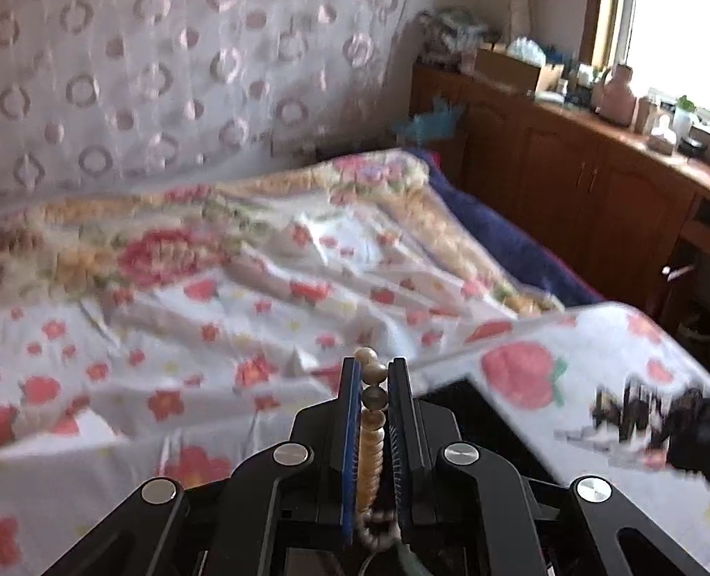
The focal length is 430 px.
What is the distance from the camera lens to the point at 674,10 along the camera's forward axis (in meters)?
1.121

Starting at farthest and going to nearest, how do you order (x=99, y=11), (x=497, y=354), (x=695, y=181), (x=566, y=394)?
(x=99, y=11) → (x=695, y=181) → (x=497, y=354) → (x=566, y=394)

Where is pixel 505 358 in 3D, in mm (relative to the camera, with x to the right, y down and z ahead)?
(129, 62, 350)

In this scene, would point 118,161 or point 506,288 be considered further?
point 118,161

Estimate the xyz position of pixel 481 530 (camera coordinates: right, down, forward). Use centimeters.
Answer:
(2.1, 4.2, 6.2)

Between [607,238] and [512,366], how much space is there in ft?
4.004

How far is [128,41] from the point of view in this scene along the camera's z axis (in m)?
1.338

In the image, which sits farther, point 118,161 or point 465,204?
point 118,161

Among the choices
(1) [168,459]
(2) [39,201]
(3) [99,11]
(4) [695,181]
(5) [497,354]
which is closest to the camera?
(1) [168,459]

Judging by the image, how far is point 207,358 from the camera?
0.670 metres

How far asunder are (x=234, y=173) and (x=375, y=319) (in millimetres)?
1469

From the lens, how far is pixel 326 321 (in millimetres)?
750

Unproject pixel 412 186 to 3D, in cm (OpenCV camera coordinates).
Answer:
(16.4, -29.1, 119.0)

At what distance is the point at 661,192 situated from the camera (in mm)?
1051

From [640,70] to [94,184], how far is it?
2.499m

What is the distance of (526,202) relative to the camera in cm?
159.5

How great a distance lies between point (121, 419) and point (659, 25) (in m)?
2.190

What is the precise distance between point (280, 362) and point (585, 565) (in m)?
0.633

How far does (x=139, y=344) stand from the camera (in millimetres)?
687

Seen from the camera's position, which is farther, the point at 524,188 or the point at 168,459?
the point at 524,188

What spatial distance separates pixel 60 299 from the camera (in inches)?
29.16

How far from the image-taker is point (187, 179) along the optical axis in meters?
1.826

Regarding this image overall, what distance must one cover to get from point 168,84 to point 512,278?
1.545 meters
